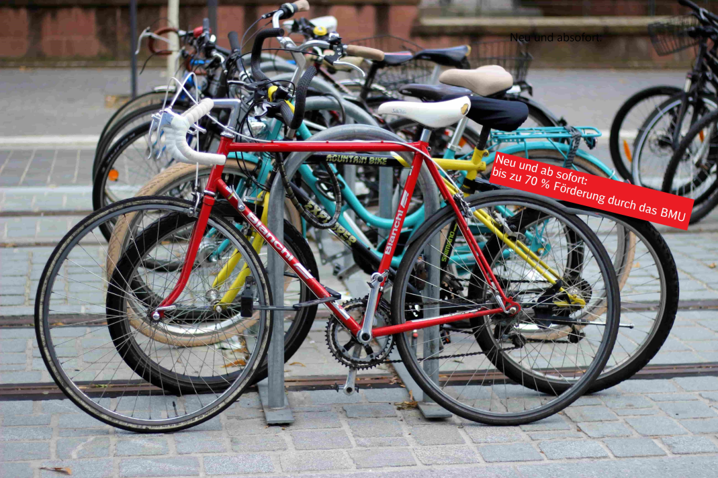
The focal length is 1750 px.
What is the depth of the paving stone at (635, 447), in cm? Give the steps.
Edge pixels: (605, 441), (664, 453)
True size ≈ 23.1 cm
Apparent size = sqrt((664 - 605)^2 + (453 - 441)^2) = 60 px
Distance = focal length * true size / apparent size = 1750 * 23.1 / 60 = 673.8 cm
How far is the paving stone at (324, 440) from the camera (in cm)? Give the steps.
Edge pixels: (292, 440), (349, 439)
True size ≈ 21.7 cm
Apparent size = sqrt((349 - 292)^2 + (440 - 439)^2) = 57 px
Distance = focal length * true size / apparent size = 1750 * 21.7 / 57 = 666.2 cm
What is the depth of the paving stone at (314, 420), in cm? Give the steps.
Edge pixels: (293, 424), (340, 422)
True size ≈ 18.7 cm
Apparent size = sqrt((340 - 293)^2 + (424 - 422)^2) = 47 px
Distance = focal length * true size / apparent size = 1750 * 18.7 / 47 = 696.3 cm
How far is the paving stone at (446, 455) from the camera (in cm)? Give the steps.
Edge pixels: (416, 456), (475, 454)
True size ≈ 21.7 cm
Apparent size = sqrt((475 - 416)^2 + (456 - 454)^2) = 59 px
Distance = focal length * true size / apparent size = 1750 * 21.7 / 59 = 643.6 cm
